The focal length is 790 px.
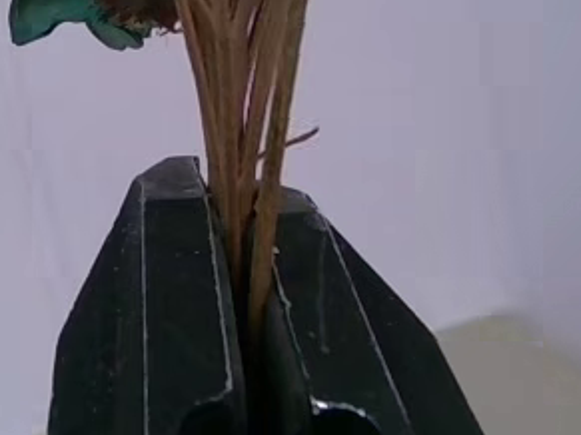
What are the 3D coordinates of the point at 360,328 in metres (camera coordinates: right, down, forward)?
(0.006, 0.009, 0.069)

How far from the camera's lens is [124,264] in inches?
2.78

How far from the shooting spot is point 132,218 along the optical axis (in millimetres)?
76

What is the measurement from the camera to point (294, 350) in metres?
0.067

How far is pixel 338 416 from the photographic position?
0.211 feet

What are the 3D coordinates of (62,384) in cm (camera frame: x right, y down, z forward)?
(-1.8, 1.3, 6.3)

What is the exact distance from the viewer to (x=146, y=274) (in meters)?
0.069

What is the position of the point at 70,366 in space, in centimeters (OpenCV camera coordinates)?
(-1.8, 1.2, 6.5)

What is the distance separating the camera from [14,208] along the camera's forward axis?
0.621 meters

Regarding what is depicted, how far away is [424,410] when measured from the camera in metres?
0.066

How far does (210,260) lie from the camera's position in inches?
2.81

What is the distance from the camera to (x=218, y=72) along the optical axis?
0.255 ft
